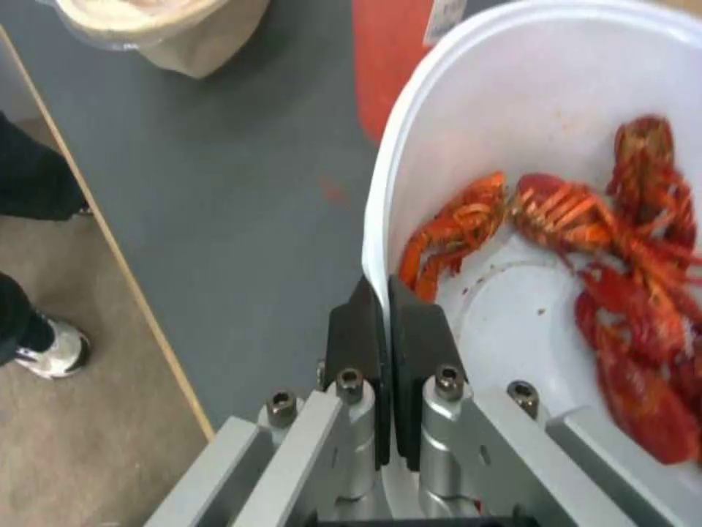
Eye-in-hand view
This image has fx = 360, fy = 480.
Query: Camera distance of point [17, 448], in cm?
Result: ~93.6 centimetres
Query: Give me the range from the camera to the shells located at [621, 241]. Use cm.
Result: ~18.8 centimetres
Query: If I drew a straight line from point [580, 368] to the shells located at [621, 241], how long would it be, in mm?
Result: ~56 millimetres
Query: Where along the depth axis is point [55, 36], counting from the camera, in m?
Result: ~0.300 metres
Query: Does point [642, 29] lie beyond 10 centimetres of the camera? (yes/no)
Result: yes
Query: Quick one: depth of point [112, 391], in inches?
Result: ~38.5 inches
